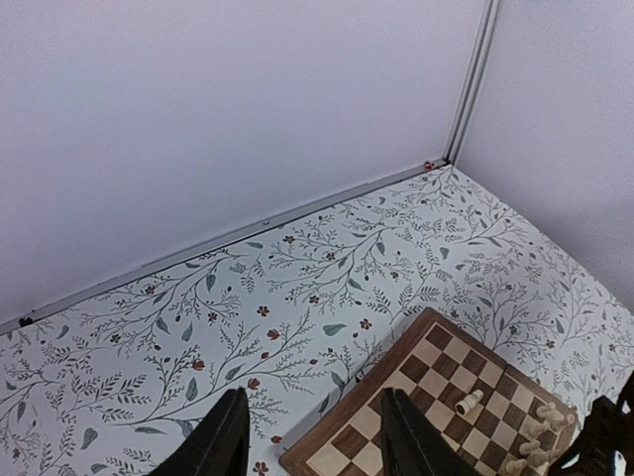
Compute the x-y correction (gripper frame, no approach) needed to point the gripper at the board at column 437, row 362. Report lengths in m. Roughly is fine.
0.15m right / 0.22m down
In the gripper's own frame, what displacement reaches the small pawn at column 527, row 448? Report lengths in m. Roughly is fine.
0.25m right / 0.27m down / 0.09m forward
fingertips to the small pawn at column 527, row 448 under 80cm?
yep
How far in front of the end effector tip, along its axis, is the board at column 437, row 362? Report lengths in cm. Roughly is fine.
approx. 22cm
